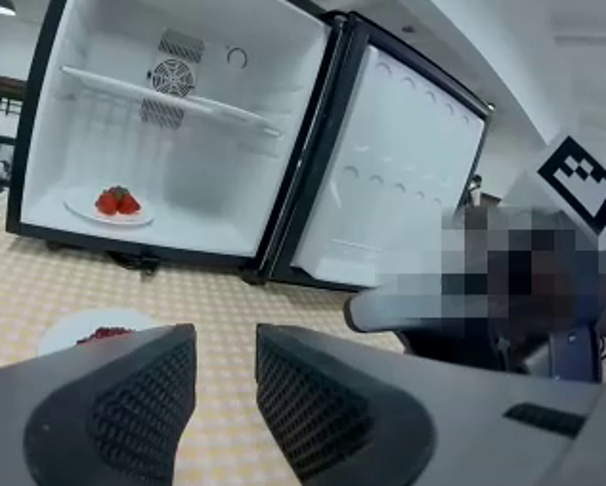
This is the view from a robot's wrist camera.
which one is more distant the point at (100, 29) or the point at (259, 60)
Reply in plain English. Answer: It would be the point at (259, 60).
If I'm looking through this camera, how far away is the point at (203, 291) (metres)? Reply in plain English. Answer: The camera is 0.446 m from the point at (203, 291).
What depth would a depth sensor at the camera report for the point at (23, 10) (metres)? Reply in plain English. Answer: 1.704 m.
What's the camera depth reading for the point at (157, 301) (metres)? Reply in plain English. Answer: Maybe 0.376 m.
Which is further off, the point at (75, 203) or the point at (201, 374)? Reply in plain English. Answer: My answer is the point at (75, 203).
